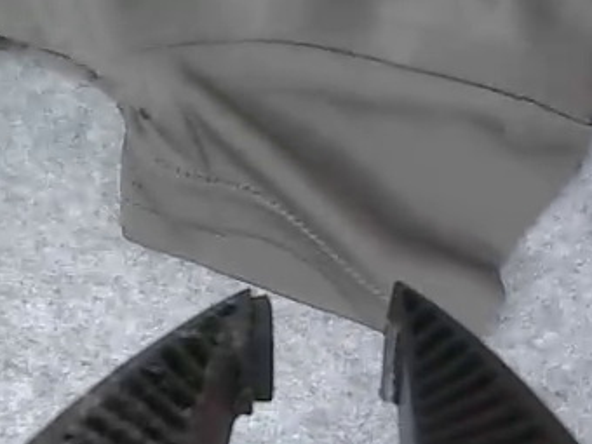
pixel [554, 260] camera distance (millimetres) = 244
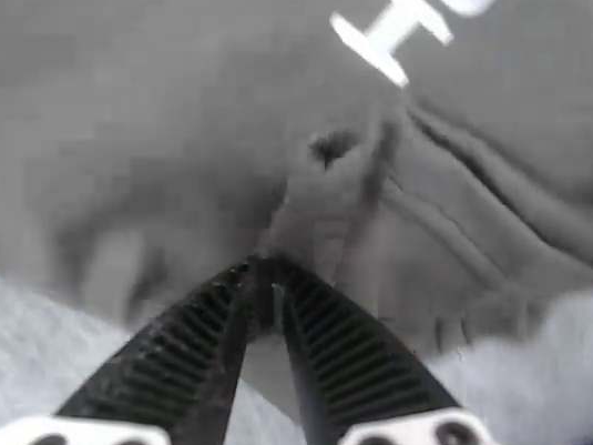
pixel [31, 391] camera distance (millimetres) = 192
